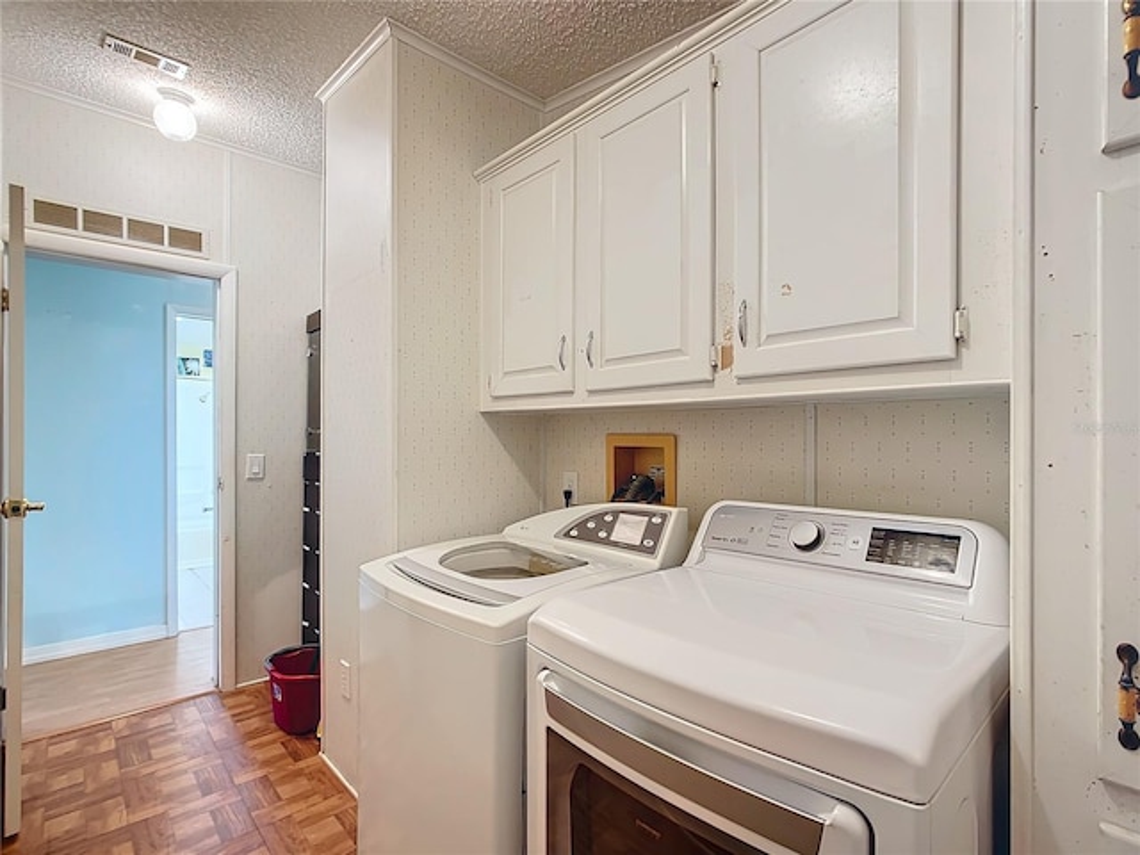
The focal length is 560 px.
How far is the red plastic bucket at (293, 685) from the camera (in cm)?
233.0
